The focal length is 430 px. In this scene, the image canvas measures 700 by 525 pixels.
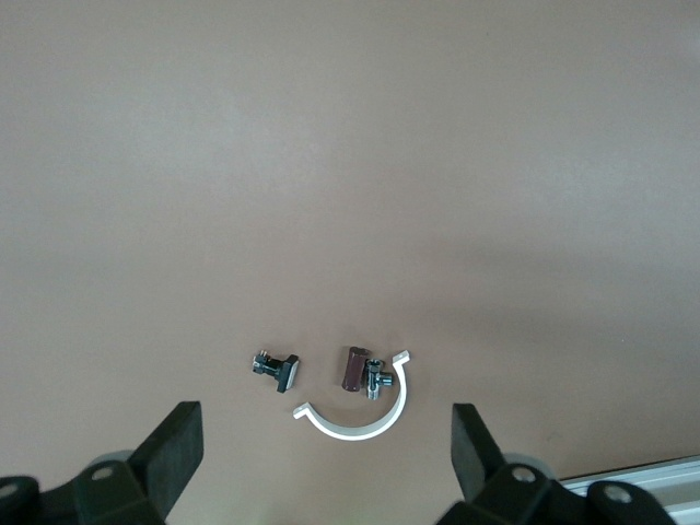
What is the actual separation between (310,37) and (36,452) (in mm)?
775

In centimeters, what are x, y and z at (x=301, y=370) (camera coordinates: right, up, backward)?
(-8.0, -15.9, -65.4)

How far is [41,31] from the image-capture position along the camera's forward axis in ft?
1.883

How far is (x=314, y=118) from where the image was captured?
1.927ft

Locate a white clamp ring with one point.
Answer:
(356, 433)

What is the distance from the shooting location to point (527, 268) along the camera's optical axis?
0.619 m

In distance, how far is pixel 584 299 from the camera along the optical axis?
625mm

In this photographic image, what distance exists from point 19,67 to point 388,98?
20.18 inches

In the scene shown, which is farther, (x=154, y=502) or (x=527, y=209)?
(x=527, y=209)

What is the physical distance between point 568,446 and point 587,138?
0.472m

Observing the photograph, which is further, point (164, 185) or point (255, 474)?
point (255, 474)

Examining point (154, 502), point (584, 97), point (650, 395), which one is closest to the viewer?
point (154, 502)

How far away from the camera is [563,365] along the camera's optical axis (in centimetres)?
64.4

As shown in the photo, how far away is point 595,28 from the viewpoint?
22.03 inches

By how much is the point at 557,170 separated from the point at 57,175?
71.6 centimetres

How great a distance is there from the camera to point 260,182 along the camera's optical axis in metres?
0.605

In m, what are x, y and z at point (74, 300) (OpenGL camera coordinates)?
(-0.425, -0.050, -0.642)

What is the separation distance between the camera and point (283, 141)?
1.949ft
